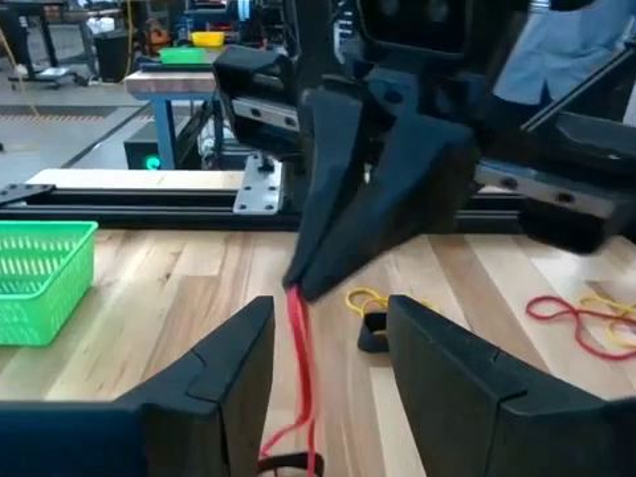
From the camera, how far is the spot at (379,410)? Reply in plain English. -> I'd estimate 28.2 cm.
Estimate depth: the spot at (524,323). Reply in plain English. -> I'd estimate 36.3 cm.
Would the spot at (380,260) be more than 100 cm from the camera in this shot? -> no
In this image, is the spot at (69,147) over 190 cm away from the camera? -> yes
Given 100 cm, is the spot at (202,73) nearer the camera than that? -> no
